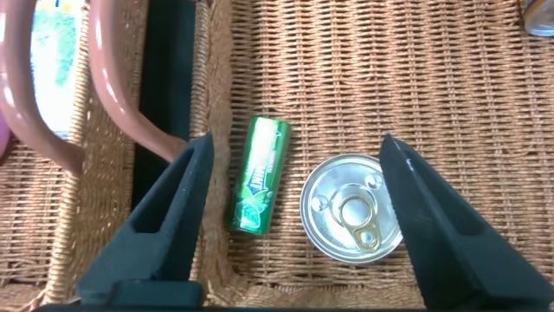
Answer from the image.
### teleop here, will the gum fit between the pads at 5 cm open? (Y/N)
Y

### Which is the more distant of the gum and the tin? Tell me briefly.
The gum, I'd say.

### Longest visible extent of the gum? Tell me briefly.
About 8.3 cm, I think.

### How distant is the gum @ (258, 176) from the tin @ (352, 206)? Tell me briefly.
Roughly 6.9 cm in a straight line.

